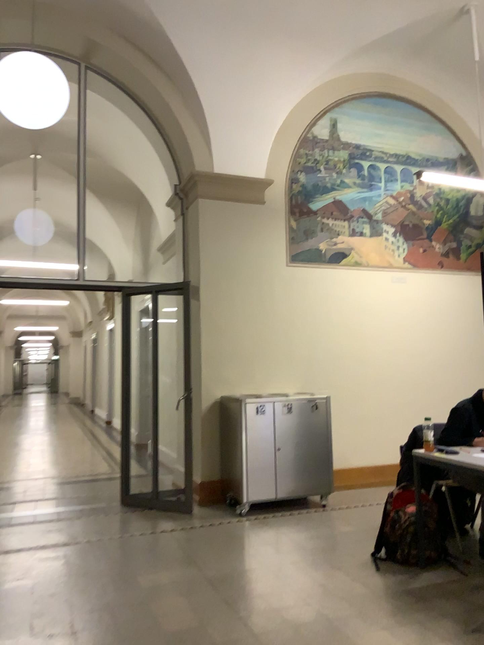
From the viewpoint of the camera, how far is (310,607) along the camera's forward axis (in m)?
2.76

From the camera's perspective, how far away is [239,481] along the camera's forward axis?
15.2 ft

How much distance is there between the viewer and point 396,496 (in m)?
3.63

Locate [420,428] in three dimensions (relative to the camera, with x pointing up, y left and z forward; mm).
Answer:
(-812, -1295, 3855)

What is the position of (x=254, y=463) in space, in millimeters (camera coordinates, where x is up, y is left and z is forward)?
(-1291, -119, 4668)

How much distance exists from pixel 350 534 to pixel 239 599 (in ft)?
4.28

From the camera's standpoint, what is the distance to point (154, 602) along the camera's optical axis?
2.86m

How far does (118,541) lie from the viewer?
386cm

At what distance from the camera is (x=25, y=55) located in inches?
136

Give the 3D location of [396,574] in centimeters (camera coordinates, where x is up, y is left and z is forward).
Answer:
(-152, -91, 315)

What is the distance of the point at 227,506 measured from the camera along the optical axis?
474cm

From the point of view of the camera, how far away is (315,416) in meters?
4.99

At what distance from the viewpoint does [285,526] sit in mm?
4086

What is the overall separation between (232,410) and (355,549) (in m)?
1.75

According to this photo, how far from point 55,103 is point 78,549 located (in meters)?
3.02

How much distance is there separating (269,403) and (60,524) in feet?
6.49
